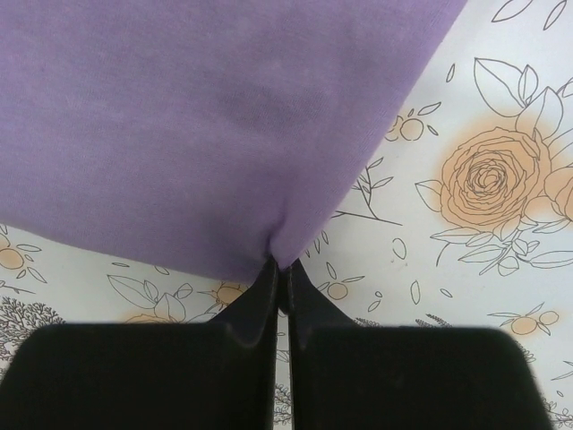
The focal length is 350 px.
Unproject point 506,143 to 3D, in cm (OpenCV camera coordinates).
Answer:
(8.0, -2.7, 12.7)

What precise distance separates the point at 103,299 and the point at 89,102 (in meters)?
0.093

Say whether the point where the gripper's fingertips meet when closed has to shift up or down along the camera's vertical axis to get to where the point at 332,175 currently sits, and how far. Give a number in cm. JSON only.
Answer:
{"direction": "up", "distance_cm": 3.6}

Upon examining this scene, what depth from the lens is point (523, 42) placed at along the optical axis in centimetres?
11.3

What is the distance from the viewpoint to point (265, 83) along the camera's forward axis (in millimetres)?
120

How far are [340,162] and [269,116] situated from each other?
31 millimetres

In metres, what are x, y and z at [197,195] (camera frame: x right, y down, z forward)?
(-0.036, -0.009, 0.140)

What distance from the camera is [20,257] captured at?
0.160m

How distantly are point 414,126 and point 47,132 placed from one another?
136 millimetres

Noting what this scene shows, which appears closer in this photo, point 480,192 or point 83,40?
point 83,40

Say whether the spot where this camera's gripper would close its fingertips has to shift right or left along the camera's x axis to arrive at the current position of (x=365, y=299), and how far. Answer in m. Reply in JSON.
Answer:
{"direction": "right", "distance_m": 0.037}

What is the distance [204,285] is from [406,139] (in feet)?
0.348

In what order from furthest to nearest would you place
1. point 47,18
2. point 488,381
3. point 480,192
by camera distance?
point 480,192 > point 47,18 > point 488,381

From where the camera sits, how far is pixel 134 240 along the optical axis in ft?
0.490

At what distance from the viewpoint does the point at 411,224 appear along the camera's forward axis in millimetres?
143

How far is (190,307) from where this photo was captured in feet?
0.548

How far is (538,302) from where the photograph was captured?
6.15 inches

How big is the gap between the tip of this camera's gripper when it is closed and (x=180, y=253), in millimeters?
45

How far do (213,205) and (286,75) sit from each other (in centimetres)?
5.7

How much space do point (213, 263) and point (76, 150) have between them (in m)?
0.069

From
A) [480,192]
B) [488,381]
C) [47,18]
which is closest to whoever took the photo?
[488,381]

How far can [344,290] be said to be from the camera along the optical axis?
0.159 metres

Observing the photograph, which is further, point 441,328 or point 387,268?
point 387,268

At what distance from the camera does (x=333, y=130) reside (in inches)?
4.96

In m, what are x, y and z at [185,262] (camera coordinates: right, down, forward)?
(-0.044, 0.019, 0.154)

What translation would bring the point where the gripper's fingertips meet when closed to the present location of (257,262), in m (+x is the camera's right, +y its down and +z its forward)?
(-0.011, -0.001, 0.003)

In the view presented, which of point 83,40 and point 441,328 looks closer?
point 441,328
